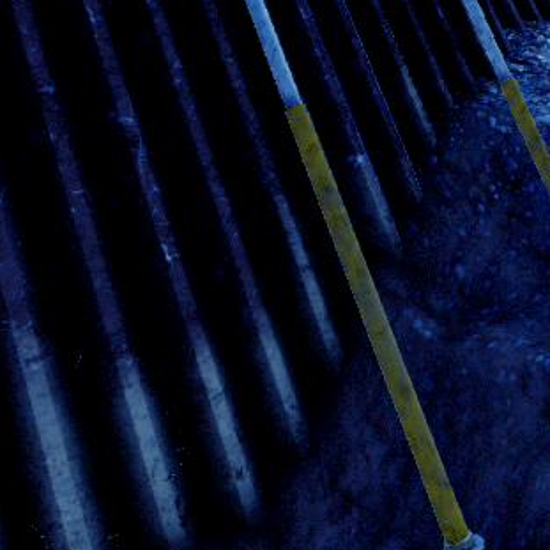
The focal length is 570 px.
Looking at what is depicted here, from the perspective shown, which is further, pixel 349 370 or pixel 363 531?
pixel 349 370

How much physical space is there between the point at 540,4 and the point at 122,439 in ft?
25.3

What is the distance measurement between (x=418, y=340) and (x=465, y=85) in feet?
11.2

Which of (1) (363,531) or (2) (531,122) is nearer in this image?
(2) (531,122)

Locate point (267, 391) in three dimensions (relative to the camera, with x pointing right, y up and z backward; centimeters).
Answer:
(-1, -83, -449)

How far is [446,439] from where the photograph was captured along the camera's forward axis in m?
3.81

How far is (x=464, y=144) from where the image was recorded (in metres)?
5.54

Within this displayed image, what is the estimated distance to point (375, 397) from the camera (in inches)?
172

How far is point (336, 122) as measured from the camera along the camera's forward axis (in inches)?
208

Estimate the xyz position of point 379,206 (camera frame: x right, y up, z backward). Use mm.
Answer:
(995, 659, -5213)

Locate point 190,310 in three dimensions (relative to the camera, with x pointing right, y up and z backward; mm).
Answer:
(-574, -218, -4323)

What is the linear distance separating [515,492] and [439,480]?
111 centimetres

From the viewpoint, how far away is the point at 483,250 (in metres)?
4.81

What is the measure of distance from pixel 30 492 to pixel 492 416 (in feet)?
9.12

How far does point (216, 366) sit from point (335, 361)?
3.14 feet

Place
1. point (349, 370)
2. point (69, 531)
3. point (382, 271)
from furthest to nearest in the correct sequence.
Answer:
point (382, 271) → point (349, 370) → point (69, 531)

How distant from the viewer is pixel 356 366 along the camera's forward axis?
181 inches

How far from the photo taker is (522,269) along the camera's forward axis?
4406 millimetres

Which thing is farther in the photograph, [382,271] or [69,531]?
[382,271]

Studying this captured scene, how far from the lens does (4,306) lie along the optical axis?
389cm

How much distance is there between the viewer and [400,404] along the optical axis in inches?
89.6

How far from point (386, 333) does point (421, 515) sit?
1873mm

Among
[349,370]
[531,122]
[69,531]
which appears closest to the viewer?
[531,122]
